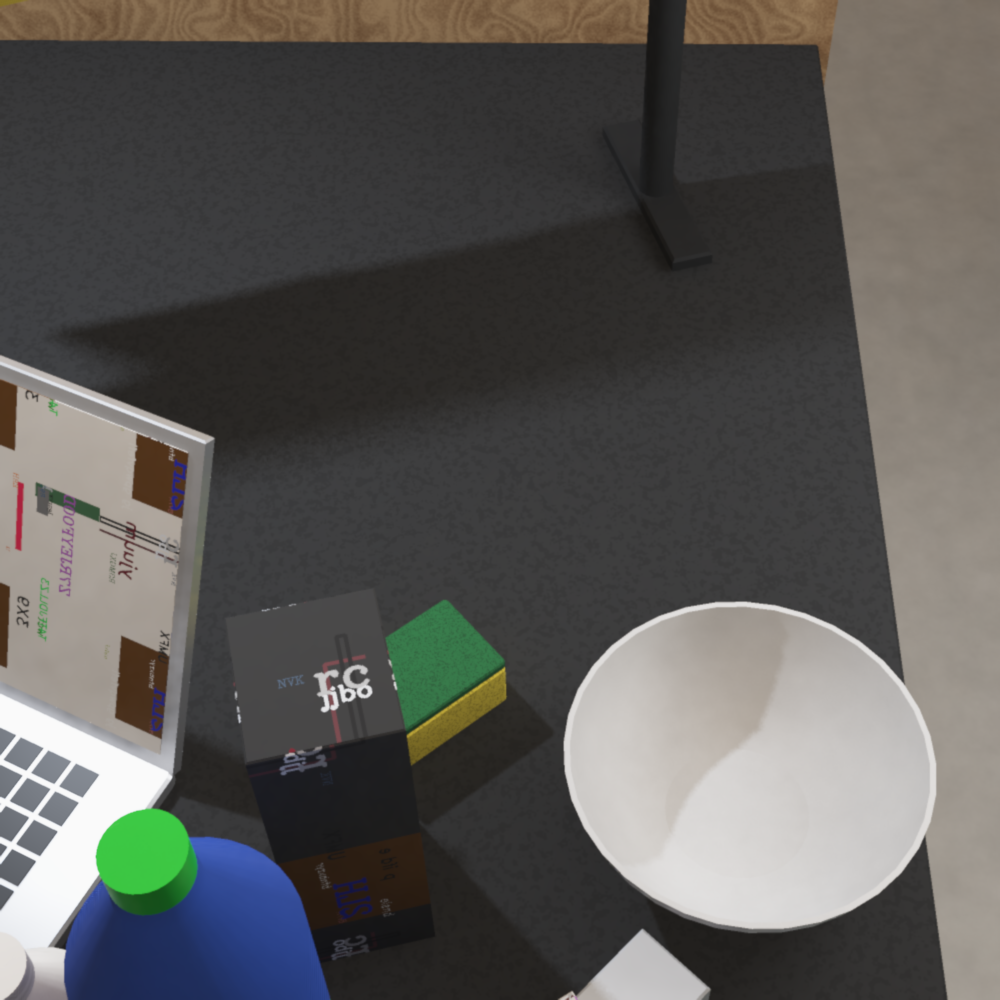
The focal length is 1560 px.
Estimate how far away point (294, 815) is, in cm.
67.7
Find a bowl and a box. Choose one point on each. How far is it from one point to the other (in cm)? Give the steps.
Bowl: at (749, 766), depth ≈ 86.1 cm
Box: at (333, 769), depth ≈ 65.5 cm
Difference across the image ≈ 21.0 cm
Depth difference = 86.1 - 65.5 = 20.6 cm
Straight-line distance = √(difference across the image² + depth difference²) = √(21.0² + 20.6²) = 29.4 cm
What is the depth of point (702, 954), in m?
0.80
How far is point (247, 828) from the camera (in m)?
0.85
